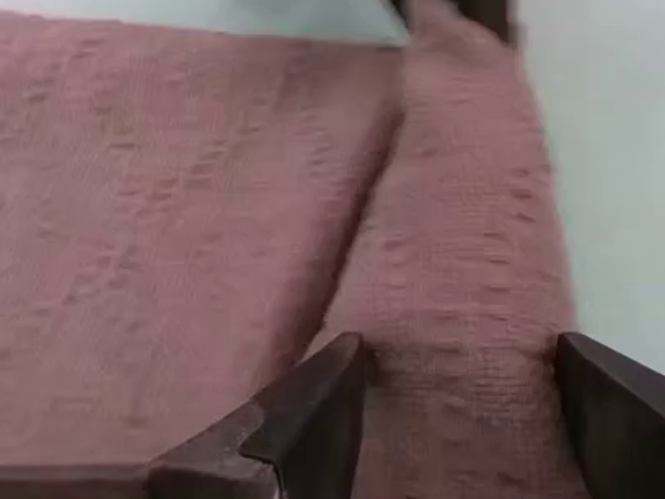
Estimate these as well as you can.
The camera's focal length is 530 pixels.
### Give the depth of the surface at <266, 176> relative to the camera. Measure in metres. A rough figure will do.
I'd say 0.17 m.

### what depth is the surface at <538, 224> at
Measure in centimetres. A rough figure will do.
11 cm.

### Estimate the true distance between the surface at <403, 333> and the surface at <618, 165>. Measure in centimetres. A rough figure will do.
Roughly 10 cm in a straight line.

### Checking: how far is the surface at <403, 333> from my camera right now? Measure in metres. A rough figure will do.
Roughly 0.11 m from the viewpoint.

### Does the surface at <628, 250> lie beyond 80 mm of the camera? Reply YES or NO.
YES.

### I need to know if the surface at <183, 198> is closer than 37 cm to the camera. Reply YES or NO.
YES.

